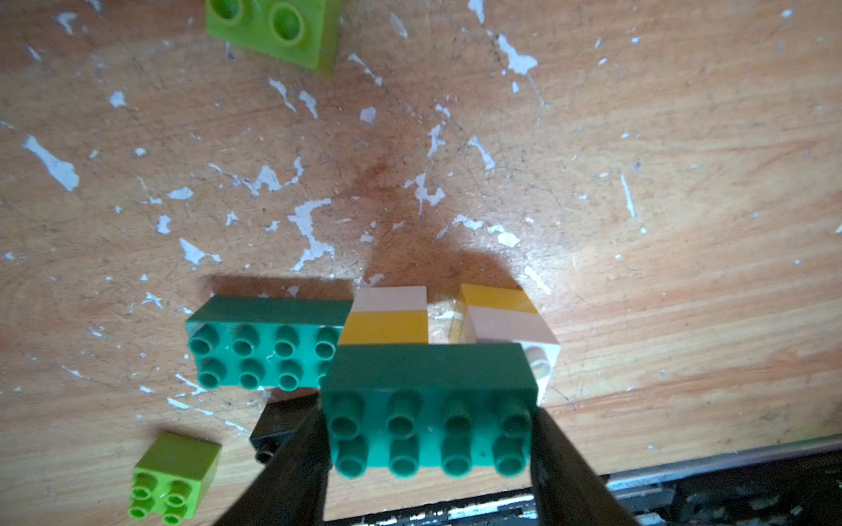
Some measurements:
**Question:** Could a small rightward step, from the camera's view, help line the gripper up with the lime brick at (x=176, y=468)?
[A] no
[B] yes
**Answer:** A

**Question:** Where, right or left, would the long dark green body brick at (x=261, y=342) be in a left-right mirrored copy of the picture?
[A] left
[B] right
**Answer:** B

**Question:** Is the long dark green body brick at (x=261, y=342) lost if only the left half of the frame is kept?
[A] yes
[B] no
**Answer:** B

